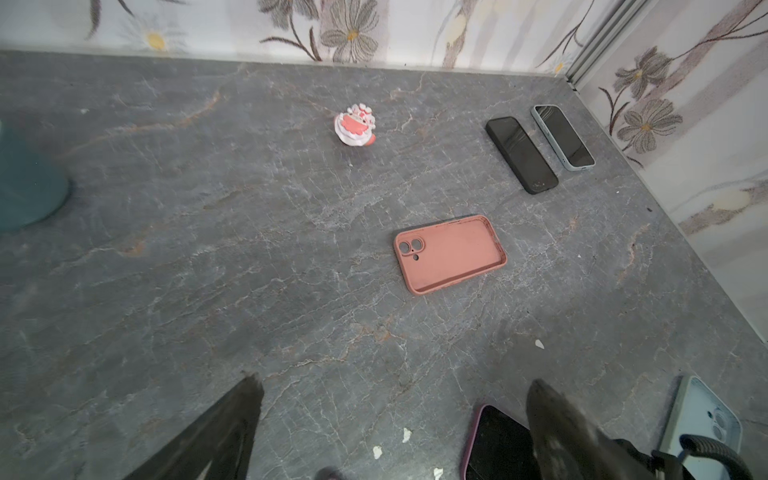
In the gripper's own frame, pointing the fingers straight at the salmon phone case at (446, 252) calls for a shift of 7.4 centimeters right and 8.6 centimeters down.
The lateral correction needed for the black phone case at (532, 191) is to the right.
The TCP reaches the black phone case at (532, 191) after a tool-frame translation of 23.2 centimeters right, 4.5 centimeters down and 35.8 centimeters forward.
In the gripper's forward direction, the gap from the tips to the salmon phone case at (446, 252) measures 24.2 centimeters.
